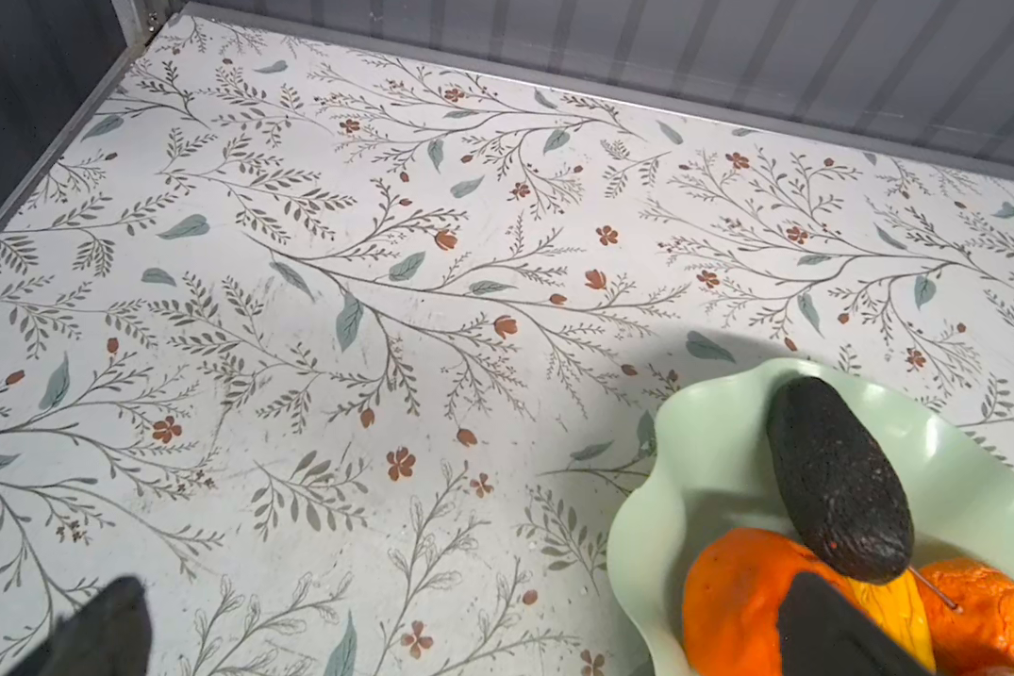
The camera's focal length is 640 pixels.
[request] Moving your eyes downward from the top of the picture, which do you hit first: the avocado or the small orange at pixel (999, 630)?
[reply] The avocado
[request] With a dark bar growing down from the image's top, would the small orange at pixel (999, 630) stay uncovered longer than the avocado?
[reply] Yes
[request] The small orange at pixel (999, 630) would end up on which side, right or left, if the picture were turned through 360°?
[reply] Right
[request] Suppose the small orange at pixel (999, 630) stays put and the avocado is blown away from it. Would the avocado drift to the right in the photo?
[reply] No
